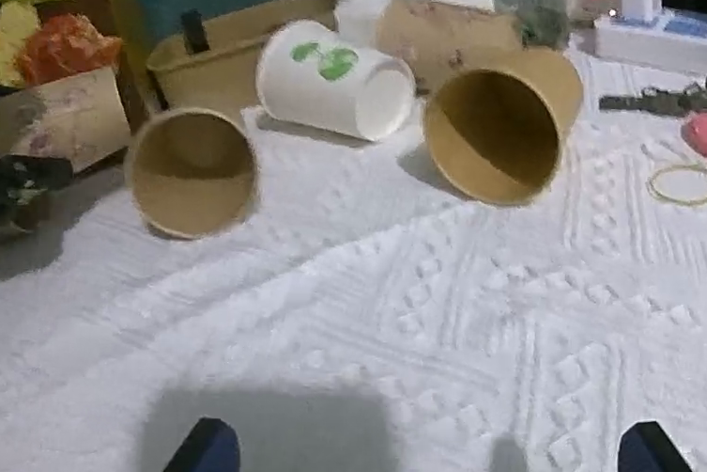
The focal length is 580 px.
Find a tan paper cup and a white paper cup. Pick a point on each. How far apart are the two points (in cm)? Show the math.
Tan paper cup: at (501, 121), depth ~ 29.1 cm
White paper cup: at (314, 79), depth ~ 32.4 cm
Difference in the image plane ~ 11.2 cm
Depth difference = 32.4 - 29.1 = 3.3 cm
Straight-line distance = sqrt(difference in the image plane**2 + depth difference**2) = sqrt(11.2**2 + 3.3**2) = 11.7 cm
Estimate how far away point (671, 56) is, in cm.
36.8
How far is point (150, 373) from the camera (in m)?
0.229
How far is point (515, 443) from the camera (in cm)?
18.4
